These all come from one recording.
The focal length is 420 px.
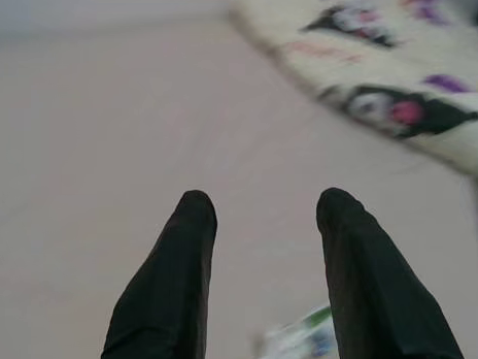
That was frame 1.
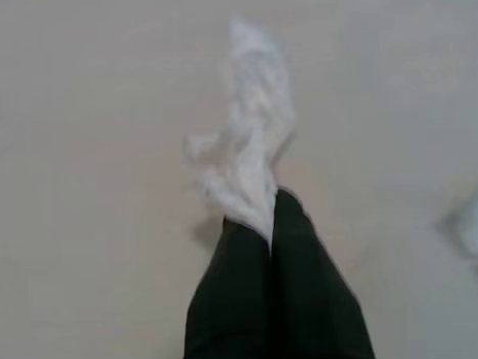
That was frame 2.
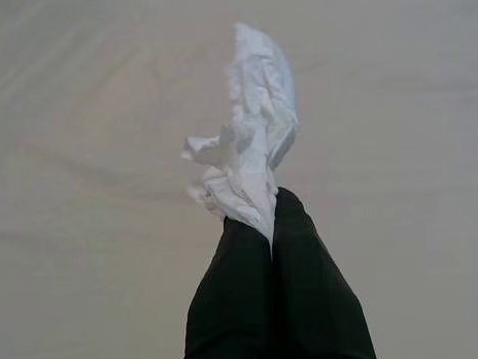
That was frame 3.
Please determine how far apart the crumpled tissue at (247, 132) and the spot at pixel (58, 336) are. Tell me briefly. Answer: Straight line: 26.3 cm.
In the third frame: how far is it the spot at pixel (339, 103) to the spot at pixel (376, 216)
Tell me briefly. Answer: About 10.0 cm apart.
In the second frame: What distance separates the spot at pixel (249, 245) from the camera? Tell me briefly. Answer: It's about 7.2 cm away.
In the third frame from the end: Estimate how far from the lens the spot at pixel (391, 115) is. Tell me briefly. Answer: 69.7 cm, roughly.
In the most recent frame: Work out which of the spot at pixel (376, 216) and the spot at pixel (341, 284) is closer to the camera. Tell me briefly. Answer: The spot at pixel (341, 284) is closer.
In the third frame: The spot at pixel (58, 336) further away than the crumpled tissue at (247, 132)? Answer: yes
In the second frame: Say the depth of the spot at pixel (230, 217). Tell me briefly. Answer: 8.0 cm, roughly.
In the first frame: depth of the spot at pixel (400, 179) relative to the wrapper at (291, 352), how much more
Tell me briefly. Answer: Around 22.1 cm, I think.
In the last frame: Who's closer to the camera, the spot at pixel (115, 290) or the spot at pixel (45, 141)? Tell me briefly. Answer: The spot at pixel (115, 290) is nearer.
